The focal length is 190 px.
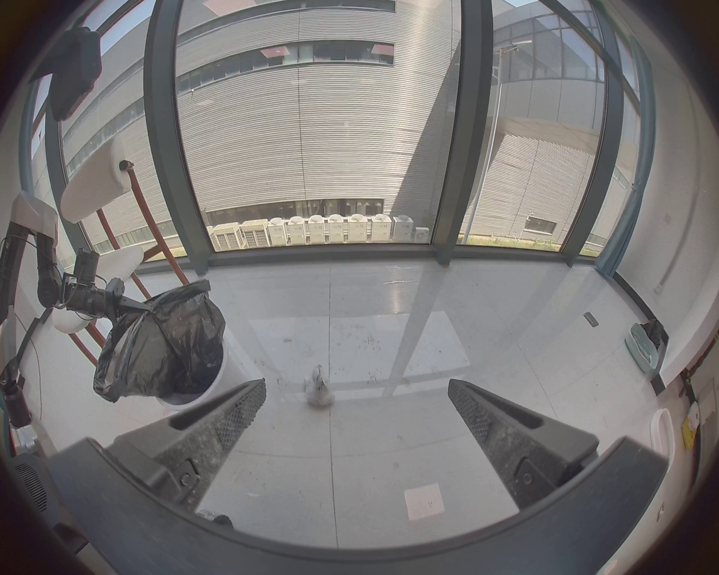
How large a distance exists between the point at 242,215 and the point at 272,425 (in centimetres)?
104.4

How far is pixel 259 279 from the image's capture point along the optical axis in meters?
0.970

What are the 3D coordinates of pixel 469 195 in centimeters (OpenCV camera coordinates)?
(55.5, -47.4, 85.4)

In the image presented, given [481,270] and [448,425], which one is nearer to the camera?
[448,425]

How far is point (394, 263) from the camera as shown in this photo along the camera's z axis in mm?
1120

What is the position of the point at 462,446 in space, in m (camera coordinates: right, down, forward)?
(0.297, 0.454, 0.427)

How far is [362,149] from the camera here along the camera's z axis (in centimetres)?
82.5

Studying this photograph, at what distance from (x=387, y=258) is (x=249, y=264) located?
0.836 metres

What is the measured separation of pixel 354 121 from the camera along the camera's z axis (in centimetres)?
73.3

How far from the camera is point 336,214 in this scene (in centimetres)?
103.8

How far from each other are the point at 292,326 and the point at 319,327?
11.4 cm

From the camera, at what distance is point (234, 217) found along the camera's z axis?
0.967 metres

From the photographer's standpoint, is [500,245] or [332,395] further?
[500,245]

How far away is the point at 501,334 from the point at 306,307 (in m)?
0.870

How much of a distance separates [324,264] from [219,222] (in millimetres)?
695

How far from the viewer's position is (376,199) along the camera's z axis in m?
1.003

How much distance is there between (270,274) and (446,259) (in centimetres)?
102.5

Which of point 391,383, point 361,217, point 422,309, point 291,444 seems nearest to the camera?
point 291,444

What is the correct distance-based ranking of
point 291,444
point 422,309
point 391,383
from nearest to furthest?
point 291,444 → point 391,383 → point 422,309

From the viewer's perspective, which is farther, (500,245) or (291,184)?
(500,245)

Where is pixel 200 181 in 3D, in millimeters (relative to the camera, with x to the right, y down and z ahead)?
(-871, -589, 793)

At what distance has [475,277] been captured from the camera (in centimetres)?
104.5

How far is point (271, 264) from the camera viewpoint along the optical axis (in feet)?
3.530
